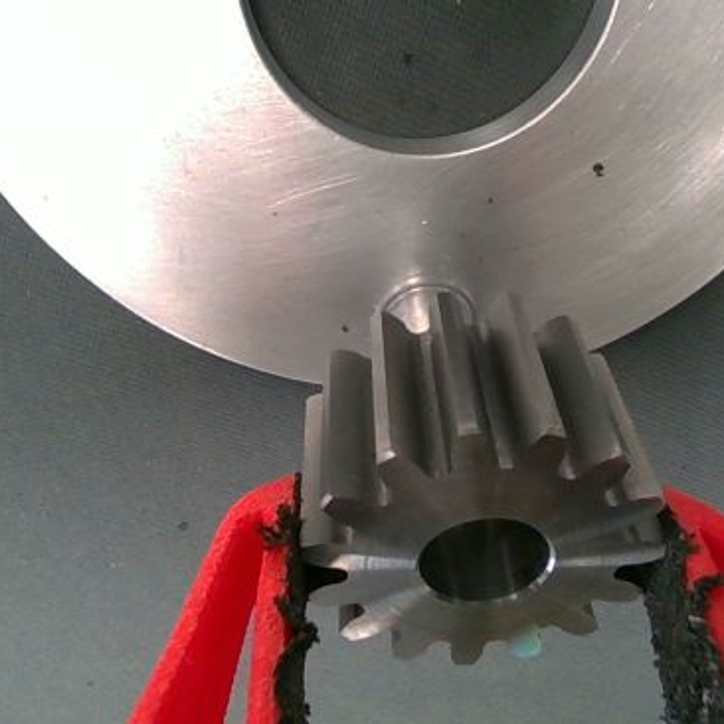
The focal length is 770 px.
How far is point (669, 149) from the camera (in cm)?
11.6
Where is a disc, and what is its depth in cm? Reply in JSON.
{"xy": [103, 74], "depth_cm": 10.5}
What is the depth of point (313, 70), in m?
0.111
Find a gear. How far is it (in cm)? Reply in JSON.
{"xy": [481, 493], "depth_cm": 7.9}
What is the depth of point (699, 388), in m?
0.151
